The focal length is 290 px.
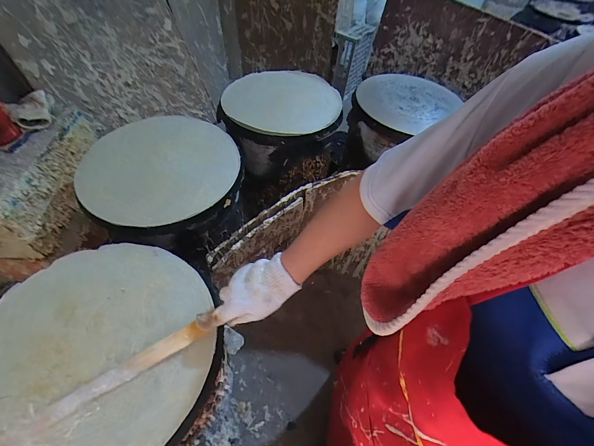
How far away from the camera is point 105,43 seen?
1179mm

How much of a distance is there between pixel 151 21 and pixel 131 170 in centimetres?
91.9

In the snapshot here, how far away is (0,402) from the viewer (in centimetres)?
41.4

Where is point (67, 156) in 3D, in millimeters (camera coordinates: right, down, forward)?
(-673, -196, 844)

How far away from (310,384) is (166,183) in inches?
41.75

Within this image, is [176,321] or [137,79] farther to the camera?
[137,79]

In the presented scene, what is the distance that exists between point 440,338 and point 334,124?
2.615ft

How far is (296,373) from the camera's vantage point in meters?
1.295

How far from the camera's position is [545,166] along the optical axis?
155 millimetres

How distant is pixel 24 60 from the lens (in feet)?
3.453

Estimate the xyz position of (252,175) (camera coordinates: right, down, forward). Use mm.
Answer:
(-155, -167, 1011)

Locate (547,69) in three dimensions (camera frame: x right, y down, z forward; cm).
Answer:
(17.0, -10.4, 19.5)

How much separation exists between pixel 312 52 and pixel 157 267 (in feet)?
5.683

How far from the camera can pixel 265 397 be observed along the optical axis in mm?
1210

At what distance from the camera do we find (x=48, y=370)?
17.48 inches

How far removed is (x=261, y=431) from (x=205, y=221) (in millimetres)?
944

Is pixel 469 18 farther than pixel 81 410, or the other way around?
pixel 469 18

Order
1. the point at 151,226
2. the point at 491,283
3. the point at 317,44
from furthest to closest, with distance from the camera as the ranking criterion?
the point at 317,44 → the point at 151,226 → the point at 491,283

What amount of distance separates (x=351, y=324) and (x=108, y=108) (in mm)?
1504

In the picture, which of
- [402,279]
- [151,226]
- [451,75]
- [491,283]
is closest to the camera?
[491,283]

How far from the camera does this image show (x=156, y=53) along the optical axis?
1.278 metres

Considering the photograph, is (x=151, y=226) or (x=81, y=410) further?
(x=151, y=226)

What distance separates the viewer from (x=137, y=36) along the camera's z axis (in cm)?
122.4
